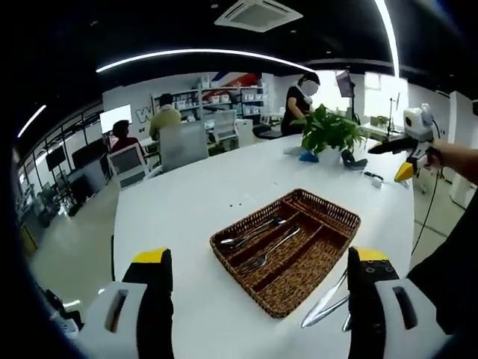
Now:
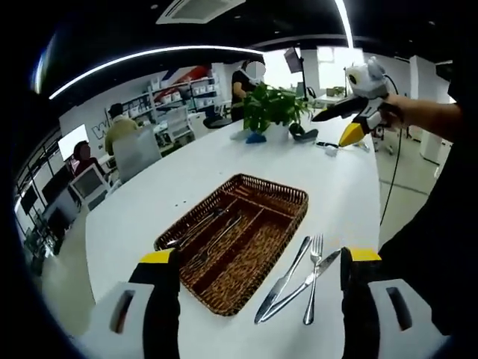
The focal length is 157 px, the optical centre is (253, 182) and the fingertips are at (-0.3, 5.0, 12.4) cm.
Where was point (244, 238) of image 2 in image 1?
[302, 249]
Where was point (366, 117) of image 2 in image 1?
[416, 158]
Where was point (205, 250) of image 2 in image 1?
[263, 255]
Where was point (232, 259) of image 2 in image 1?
[290, 266]
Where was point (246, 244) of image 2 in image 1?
[303, 254]
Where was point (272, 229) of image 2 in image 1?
[326, 245]
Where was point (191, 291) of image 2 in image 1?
[250, 291]
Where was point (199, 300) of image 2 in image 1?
[255, 300]
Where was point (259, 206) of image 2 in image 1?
[319, 222]
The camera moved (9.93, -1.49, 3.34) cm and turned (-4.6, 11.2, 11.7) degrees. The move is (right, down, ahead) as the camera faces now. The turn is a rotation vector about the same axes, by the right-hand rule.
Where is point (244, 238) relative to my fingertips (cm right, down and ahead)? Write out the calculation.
Match in image 1: (302, 249)
Lens distortion: too large to triangulate
Depth ~ 33.9 cm
Right of the camera ~ -2.1 cm
Down from the camera ~ 12.7 cm
Offset = (right, down, depth) - fingertips = (-2.1, 12.7, 33.9) - (-0.3, 5.0, 12.4) = (-1.8, 7.7, 21.5) cm
If I closed now, would that point be between the fingertips? no
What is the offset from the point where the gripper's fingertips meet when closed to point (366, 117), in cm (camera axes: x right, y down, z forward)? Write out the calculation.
Match in image 1: (416, 158)
Lens distortion: too large to triangulate
Depth ~ 18.4 cm
Right of the camera ~ 17.8 cm
Down from the camera ~ -10.4 cm
Offset = (right, down, depth) - fingertips = (17.8, -10.4, 18.4) - (-0.3, 5.0, 12.4) = (18.1, -15.4, 6.0) cm
If I closed now, would that point be between the fingertips? no
